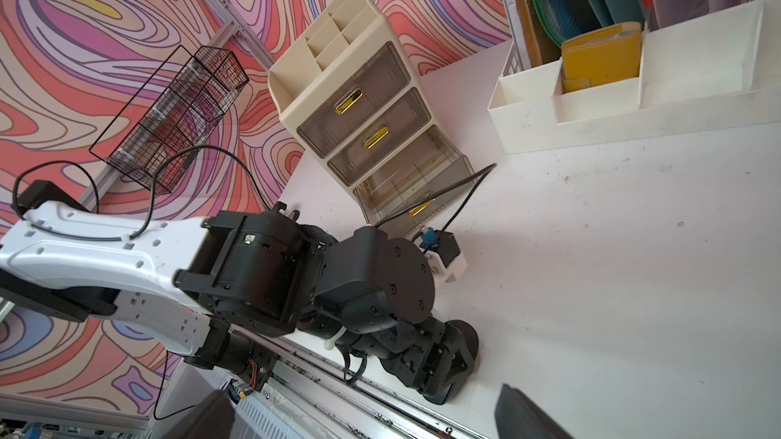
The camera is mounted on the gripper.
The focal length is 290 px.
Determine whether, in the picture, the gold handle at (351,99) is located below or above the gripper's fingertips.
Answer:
above
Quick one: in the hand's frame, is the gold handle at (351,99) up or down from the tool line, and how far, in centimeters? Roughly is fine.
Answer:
7 cm up
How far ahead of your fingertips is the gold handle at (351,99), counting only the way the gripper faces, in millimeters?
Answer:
approximately 440 mm
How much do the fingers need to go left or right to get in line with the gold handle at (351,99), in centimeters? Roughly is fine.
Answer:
3 cm left
